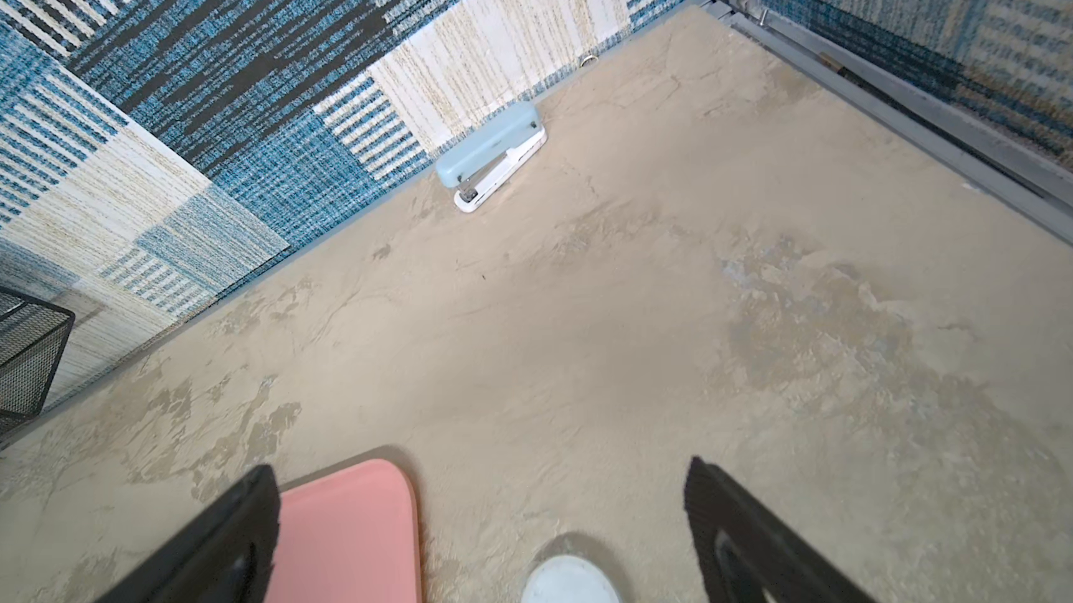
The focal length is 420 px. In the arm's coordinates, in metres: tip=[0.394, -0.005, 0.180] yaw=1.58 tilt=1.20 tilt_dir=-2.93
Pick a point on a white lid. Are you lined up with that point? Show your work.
White lid: at (574, 595)
Where the gripper would land if lowered straight down: (639, 566)
Offset right in the picture ≈ -0.033 m
Offset up in the picture ≈ -0.011 m
Picture right, in the arm's axes = (cos(yaw), sin(yaw)) = (cos(1.58), sin(1.58)) = (-0.009, 1.000)
Picture up, in the arm's axes = (-sin(yaw), cos(yaw)) = (-1.000, -0.009)
Move = offset right · picture right + offset up · picture up = -0.033 · (-0.009, 1.000) + (-0.011) · (-1.000, -0.009) = (0.011, -0.033) m
New position = tip + move = (0.394, -0.005) + (0.011, -0.033) = (0.405, -0.038) m
Distance to move = √(0.011² + (-0.033)²) = 0.035 m
Lined up (within 0.02 m)? 0.035 ≥ 0.02, so no
